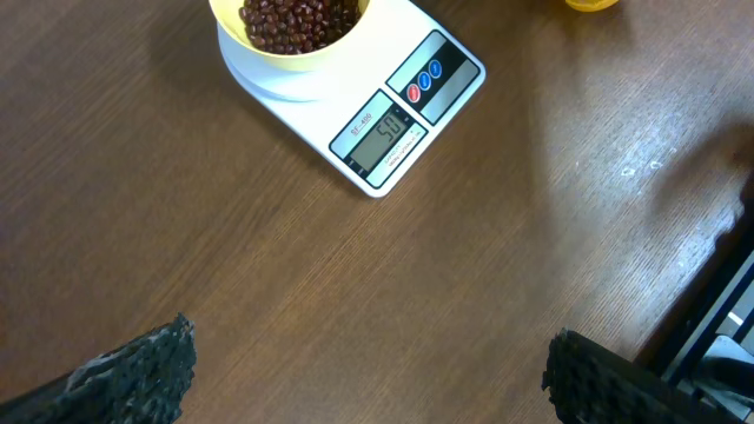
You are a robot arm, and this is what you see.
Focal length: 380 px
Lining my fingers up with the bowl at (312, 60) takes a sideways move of 46 millimeters to the left.
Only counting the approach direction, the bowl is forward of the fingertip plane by 225 millimeters.
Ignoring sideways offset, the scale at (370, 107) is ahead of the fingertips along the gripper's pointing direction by 255 millimeters.
